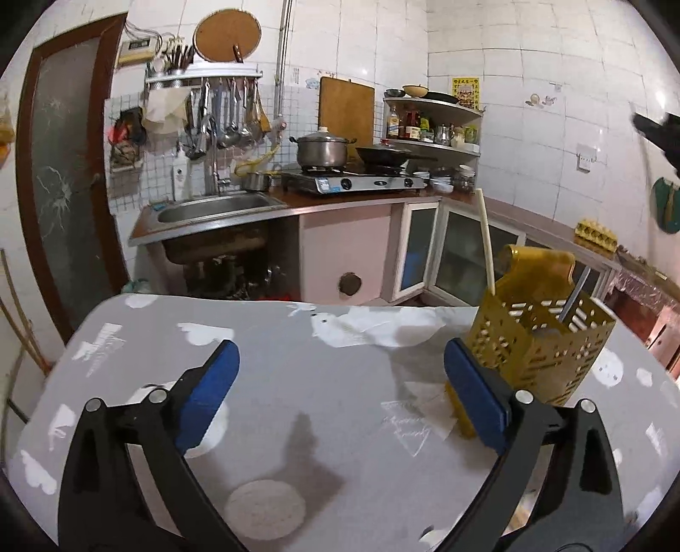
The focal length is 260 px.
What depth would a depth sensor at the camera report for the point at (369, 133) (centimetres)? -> 163.7 cm
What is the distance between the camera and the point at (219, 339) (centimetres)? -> 29.7 cm
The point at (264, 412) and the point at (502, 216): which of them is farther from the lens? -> the point at (502, 216)
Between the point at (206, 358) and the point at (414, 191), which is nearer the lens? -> the point at (206, 358)
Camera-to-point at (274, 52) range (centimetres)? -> 105.8 cm
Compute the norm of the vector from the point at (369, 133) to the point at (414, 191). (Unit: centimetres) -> 57.2 cm
